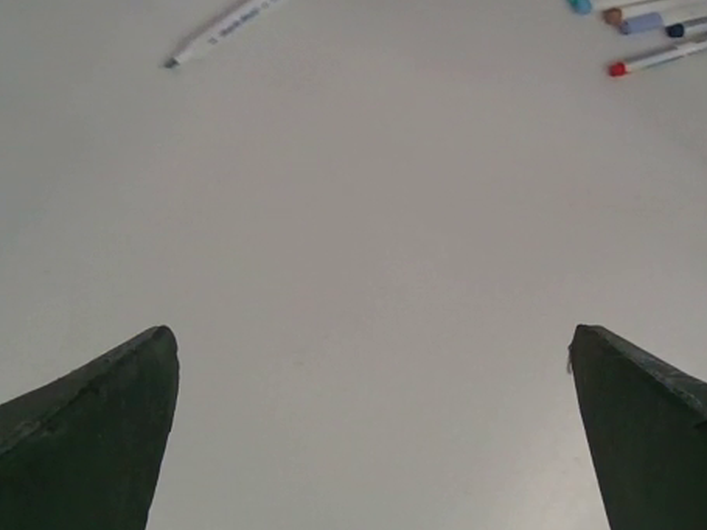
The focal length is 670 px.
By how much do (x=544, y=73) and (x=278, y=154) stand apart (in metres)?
0.204

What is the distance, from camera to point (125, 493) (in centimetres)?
12.0

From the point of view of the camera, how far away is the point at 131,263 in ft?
1.298

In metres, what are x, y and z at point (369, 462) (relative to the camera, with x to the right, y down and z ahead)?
(0.009, 0.115, 0.389)

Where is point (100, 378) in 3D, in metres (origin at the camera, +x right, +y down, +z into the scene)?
(-0.042, 0.019, 0.112)

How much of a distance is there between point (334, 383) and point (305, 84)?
7.71 inches

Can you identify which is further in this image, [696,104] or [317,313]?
[696,104]

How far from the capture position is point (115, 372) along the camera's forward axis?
0.382ft

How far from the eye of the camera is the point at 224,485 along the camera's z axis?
37.3 centimetres

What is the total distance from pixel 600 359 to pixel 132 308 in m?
0.314

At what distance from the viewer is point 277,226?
0.416 m

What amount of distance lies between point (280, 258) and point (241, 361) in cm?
6.6

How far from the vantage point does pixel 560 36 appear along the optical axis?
48.7cm

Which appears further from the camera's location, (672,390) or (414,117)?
(414,117)

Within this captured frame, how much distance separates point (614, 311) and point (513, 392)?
9.2cm

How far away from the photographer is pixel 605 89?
1.582 ft

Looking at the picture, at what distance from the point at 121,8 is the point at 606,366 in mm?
411

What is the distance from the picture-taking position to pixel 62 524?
9.7cm

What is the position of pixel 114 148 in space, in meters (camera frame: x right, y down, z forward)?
(-0.145, -0.071, 0.411)

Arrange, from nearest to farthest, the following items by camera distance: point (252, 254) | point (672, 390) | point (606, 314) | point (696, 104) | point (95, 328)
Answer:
point (672, 390) < point (95, 328) < point (252, 254) < point (606, 314) < point (696, 104)

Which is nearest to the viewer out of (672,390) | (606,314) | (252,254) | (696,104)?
(672,390)

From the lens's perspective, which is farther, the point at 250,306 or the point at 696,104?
the point at 696,104

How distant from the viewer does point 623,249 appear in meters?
0.451
